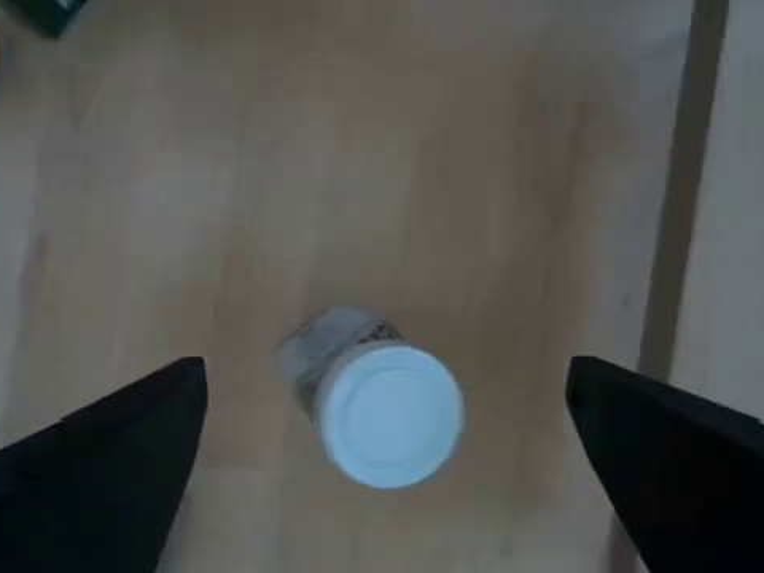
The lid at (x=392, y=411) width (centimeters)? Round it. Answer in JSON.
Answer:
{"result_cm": 5}
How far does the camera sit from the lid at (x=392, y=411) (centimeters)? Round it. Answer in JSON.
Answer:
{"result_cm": 16}
